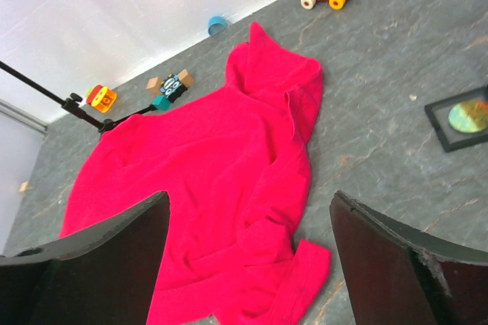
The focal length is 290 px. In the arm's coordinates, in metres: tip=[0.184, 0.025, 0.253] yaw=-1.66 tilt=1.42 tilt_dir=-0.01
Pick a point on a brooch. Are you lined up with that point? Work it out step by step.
Brooch: pixel (472, 116)
Where the gripper would land if lowered straight down: (346, 269)
Error right in the image ≈ 0.170 m
Error up in the image ≈ 0.154 m
Image right, in the arm's axes = (cos(yaw), sin(yaw)) = (cos(-1.66), sin(-1.66)) = (-0.089, -0.996)
Image up, in the arm's axes = (-sin(yaw), cos(yaw)) = (0.996, -0.089)
Move = error right × image right + error up × image up = 0.170 × (-0.089, -0.996) + 0.154 × (0.996, -0.089) = (0.138, -0.183) m
Target = tip + move = (0.184, 0.025) + (0.138, -0.183) = (0.322, -0.158) m
Distance to move = √(0.138² + (-0.183)²) = 0.229 m
Lined up (within 0.02 m)? 0.229 ≥ 0.02, so no
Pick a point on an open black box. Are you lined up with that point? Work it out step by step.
Open black box: pixel (442, 127)
Where the gripper would land if lowered straight down: (346, 269)
Error right in the image ≈ 0.139 m
Error up in the image ≈ 0.154 m
Image right, in the arm's axes = (cos(yaw), sin(yaw)) = (cos(-1.66), sin(-1.66)) = (-0.089, -0.996)
Image up, in the arm's axes = (-sin(yaw), cos(yaw)) = (0.996, -0.089)
Move = error right × image right + error up × image up = 0.139 × (-0.089, -0.996) + 0.154 × (0.996, -0.089) = (0.141, -0.152) m
Target = tip + move = (0.184, 0.025) + (0.141, -0.152) = (0.325, -0.127) m
Distance to move = √(0.141² + (-0.152)²) = 0.207 m
Lined up (within 0.02 m)? 0.207 ≥ 0.02, so no
